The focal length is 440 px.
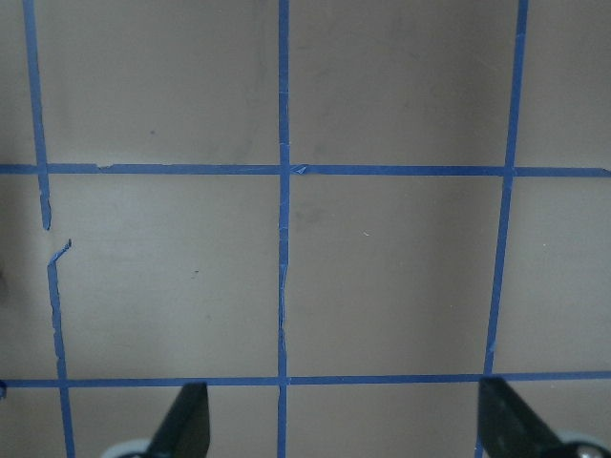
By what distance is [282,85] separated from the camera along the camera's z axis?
441 millimetres

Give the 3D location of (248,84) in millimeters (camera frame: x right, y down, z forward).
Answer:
(-58, -145, 439)

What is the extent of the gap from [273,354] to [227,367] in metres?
0.053

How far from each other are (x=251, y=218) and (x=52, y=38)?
0.256 meters

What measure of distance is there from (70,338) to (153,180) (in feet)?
0.646

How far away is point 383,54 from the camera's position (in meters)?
0.440

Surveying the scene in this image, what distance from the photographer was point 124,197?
0.454m

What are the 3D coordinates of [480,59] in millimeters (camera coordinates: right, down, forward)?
(175, -173, 445)

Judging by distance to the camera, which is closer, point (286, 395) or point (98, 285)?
point (98, 285)

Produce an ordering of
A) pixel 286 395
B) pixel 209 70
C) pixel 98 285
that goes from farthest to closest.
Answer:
pixel 286 395 → pixel 98 285 → pixel 209 70

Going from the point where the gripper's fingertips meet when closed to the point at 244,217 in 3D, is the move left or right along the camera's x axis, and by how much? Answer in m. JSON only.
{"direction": "left", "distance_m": 0.077}

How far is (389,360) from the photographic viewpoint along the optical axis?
502mm

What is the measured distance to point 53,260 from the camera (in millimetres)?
462

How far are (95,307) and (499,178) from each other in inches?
17.79

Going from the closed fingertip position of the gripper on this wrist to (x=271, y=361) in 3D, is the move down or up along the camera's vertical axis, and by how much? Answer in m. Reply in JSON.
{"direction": "down", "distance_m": 0.088}

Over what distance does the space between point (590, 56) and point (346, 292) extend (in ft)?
1.147

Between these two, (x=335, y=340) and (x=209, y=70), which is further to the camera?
(x=335, y=340)

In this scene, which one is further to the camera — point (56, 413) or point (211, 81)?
point (56, 413)

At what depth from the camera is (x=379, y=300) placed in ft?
1.603

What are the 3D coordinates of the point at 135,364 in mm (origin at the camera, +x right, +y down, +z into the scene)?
(-189, 147, 488)

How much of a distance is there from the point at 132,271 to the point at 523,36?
46.8cm

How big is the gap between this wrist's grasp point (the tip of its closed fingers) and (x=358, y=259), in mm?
322

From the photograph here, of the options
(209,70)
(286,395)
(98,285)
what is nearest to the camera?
(209,70)

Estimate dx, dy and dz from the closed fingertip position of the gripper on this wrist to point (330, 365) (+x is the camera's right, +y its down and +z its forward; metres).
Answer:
(0.015, 0.095, 0.340)

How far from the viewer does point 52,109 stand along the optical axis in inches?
17.09

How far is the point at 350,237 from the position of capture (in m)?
0.474

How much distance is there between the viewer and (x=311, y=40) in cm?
43.4
